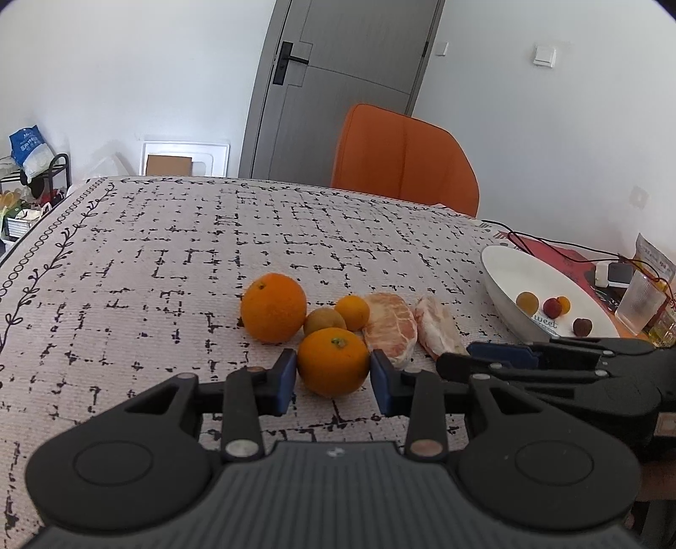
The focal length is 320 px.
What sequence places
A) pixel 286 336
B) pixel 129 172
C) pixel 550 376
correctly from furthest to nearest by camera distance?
pixel 129 172
pixel 286 336
pixel 550 376

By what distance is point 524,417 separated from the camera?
6.2 centimetres

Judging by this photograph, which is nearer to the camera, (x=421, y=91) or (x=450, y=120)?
(x=450, y=120)

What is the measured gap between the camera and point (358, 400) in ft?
0.561

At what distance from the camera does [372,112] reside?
0.690m

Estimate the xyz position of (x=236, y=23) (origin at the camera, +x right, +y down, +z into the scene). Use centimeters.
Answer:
(-47.0, -123.8, 106.8)

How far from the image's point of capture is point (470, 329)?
0.255 m

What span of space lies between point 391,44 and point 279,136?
817 millimetres

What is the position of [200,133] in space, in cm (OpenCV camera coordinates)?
(-68.0, -74.9, 135.4)

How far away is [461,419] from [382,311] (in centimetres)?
9.5

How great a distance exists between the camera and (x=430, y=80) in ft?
4.621

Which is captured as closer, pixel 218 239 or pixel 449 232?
pixel 218 239

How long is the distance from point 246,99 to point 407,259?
143.0cm

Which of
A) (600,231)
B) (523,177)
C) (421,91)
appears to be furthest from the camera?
(421,91)

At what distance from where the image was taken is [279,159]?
155.6cm

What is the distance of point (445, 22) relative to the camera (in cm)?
121.5

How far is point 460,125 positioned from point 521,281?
1.199 m

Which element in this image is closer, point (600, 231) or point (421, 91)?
point (600, 231)

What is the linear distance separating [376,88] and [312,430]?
1.744 m

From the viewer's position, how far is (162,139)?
4.256 ft

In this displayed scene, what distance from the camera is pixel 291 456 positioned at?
2.23 inches

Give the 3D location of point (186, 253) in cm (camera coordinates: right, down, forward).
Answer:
(-12.4, -2.4, 24.1)

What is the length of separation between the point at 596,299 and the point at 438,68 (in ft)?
4.841
